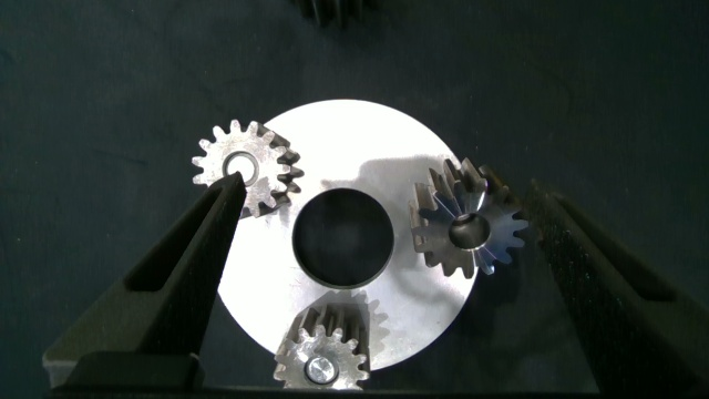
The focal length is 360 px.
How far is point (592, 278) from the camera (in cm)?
8.6
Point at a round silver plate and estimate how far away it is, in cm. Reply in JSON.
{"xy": [368, 150], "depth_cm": 17.8}
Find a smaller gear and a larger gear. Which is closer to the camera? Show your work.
Smaller gear: pixel (324, 354), depth ≈ 15.5 cm
Larger gear: pixel (463, 223), depth ≈ 13.5 cm
Depths: 13.5 < 15.5
Answer: larger gear
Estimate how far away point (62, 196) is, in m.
0.187
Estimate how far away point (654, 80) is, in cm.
18.1
